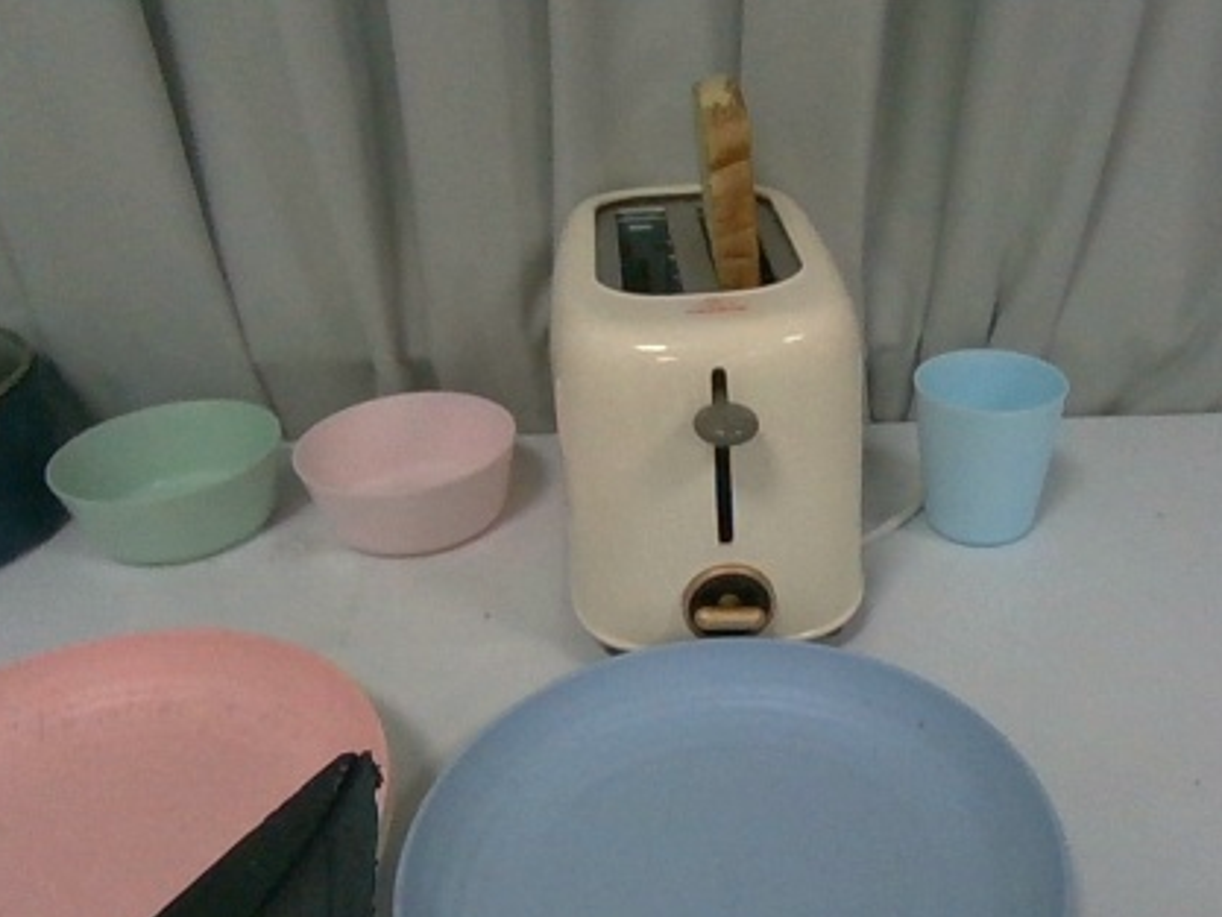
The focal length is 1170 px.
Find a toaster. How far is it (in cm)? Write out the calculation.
Position in the image: (707, 402)
Edge pixels: (559, 423), (863, 404)
Apparent span = √((863 - 559)² + (423 - 404)²) = 305 px
True span ≈ 12.4 cm
Distance = focal length × true span / apparent span = 1170 × 12.4 / 305 = 47.6 cm
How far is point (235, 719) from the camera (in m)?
0.489
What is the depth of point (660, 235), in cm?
56.1
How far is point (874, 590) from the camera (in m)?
0.568
